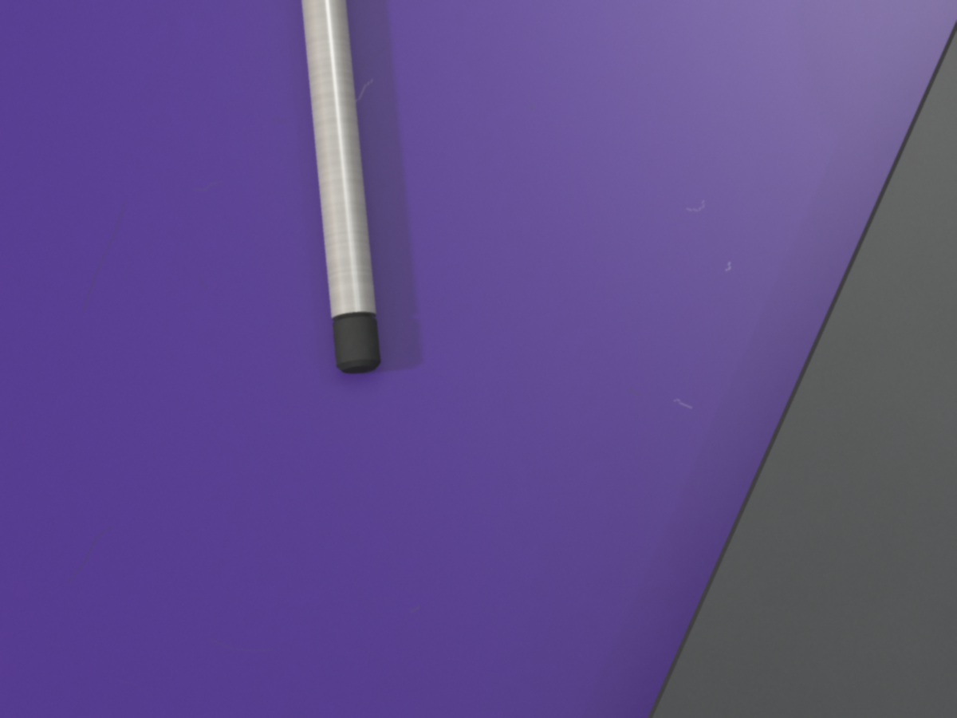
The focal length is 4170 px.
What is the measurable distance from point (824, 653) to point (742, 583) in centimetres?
1.9

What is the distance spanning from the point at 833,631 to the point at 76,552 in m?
0.142

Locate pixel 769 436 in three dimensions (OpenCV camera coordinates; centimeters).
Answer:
(5.4, 1.4, 77.6)

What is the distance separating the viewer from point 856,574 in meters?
0.738

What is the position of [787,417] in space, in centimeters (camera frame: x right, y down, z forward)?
(5.5, 1.0, 74.4)

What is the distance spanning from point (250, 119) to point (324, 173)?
0.066 feet

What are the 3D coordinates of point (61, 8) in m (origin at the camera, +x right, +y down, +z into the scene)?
(-0.079, -0.067, 0.793)

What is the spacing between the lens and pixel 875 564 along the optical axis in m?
0.739

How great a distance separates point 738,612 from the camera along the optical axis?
737mm

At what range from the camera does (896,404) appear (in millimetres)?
745

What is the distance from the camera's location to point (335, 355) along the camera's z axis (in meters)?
0.774

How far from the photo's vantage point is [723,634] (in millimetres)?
736

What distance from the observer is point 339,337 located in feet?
2.533

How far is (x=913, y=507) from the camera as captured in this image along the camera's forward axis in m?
0.741

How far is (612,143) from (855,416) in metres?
0.079

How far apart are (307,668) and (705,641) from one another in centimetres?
7.8

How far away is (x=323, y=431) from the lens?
2.544 feet

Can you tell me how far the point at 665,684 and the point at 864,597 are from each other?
0.127ft
